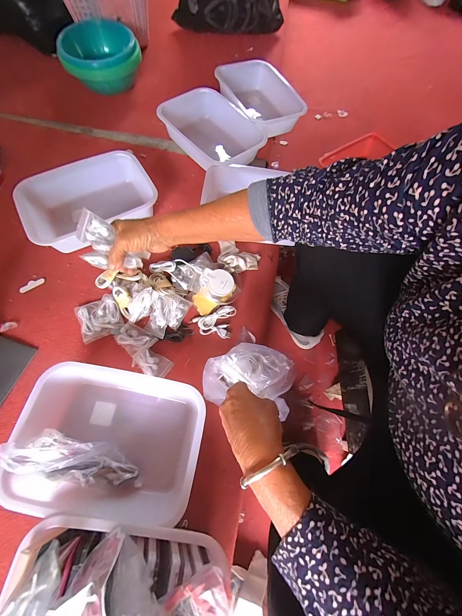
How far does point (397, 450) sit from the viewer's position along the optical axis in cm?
24.0

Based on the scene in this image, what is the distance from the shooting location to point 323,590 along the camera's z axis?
176 millimetres

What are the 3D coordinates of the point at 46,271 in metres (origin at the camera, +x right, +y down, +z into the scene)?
(-0.432, -0.085, 0.558)

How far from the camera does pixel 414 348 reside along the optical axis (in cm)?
23.2

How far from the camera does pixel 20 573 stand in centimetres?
30.5

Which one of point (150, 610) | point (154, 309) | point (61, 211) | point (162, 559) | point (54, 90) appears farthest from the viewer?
point (54, 90)

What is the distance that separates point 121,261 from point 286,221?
24.3 centimetres

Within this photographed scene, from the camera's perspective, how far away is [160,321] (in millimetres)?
506

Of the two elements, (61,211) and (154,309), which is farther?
(61,211)

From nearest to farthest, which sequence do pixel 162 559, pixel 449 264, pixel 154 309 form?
pixel 449 264
pixel 162 559
pixel 154 309

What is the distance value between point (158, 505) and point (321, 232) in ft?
1.586

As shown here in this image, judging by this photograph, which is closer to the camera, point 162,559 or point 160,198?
point 162,559

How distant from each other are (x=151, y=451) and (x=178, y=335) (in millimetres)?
222

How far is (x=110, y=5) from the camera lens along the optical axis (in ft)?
2.497

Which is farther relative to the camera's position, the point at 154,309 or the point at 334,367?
the point at 334,367

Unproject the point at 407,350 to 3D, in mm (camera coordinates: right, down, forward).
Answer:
(179, 43, 242)

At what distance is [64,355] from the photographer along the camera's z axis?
1.616 ft

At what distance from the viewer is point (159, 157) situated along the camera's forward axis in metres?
0.711

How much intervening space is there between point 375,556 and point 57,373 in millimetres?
483

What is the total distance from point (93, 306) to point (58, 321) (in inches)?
3.05

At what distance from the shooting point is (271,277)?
0.630 meters

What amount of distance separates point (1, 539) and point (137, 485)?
0.722 feet

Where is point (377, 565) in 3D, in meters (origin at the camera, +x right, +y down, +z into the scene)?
(0.112, 0.197, 0.182)
